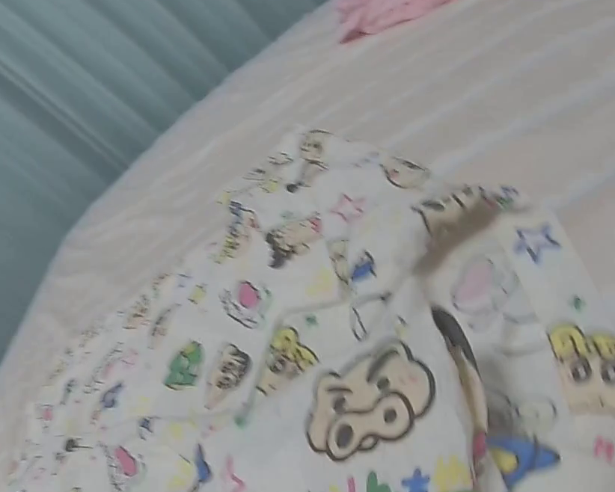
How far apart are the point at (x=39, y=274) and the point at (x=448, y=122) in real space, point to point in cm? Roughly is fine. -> 200 cm
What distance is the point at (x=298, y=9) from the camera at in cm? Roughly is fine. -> 140 cm
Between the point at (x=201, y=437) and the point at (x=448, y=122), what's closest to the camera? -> the point at (x=201, y=437)
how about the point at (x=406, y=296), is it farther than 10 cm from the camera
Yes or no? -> yes
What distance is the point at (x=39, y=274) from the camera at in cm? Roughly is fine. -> 168 cm
